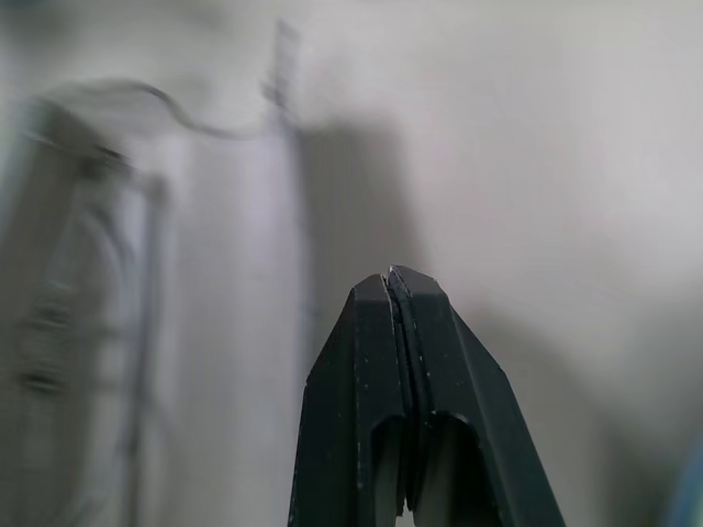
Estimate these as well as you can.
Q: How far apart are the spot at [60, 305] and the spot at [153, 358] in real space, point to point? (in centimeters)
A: 3.8
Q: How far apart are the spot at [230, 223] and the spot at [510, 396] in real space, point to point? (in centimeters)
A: 11.3
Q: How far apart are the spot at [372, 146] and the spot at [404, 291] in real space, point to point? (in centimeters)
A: 9.5
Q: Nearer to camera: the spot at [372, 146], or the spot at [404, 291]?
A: spot at [404, 291]
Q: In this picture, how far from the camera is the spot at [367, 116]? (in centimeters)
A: 16.6
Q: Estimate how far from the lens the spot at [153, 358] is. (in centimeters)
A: 13.2
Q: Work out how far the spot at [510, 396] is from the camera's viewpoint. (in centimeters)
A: 6.3
